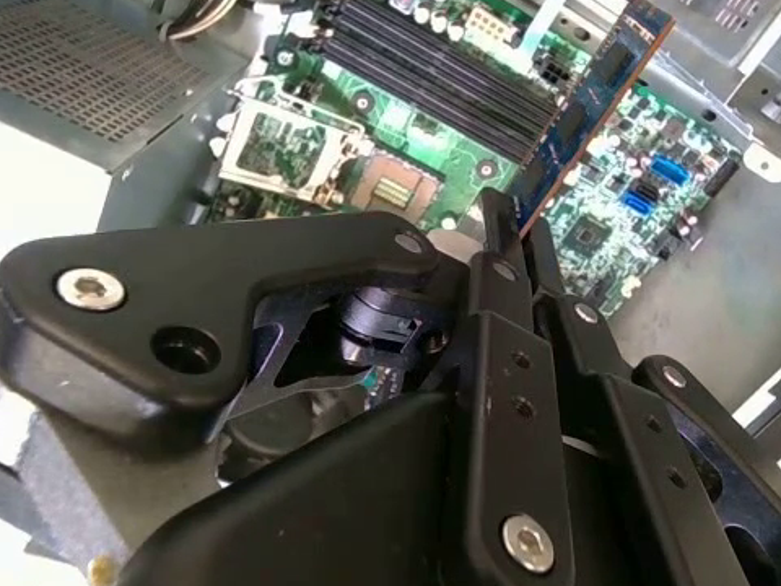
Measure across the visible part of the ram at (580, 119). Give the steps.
Real span ≈ 5.4 cm
Edge pixels: (519, 211), (654, 9)
Apparent span = √((654 - 519)² + (211 - 9)²) = 243 px
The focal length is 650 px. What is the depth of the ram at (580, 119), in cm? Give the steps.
Distance from the camera = focal length × real span / apparent span = 650 × 5.4 / 243 = 14.4 cm
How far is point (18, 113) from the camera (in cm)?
20.2
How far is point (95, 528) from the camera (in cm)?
6.1
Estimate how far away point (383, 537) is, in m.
0.064
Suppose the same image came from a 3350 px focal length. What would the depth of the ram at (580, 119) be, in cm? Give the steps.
Distance from the camera = focal length × real span / apparent span = 3350 × 5.4 / 243 = 74.4 cm
